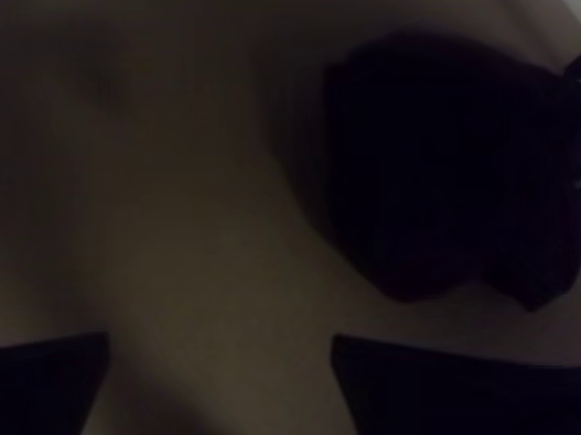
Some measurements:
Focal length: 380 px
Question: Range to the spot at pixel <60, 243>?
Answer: Its depth is about 22.7 cm.

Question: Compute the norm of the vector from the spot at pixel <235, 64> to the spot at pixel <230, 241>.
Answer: Somewhere around 15.4 cm.

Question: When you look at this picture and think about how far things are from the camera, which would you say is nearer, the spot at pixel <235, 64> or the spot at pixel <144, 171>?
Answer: The spot at pixel <144, 171> is in front.

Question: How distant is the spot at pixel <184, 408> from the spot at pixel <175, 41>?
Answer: I get 29.3 cm.

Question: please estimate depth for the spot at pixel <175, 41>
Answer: Depth: 29.7 cm.

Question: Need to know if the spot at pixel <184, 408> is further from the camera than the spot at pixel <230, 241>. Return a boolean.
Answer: False

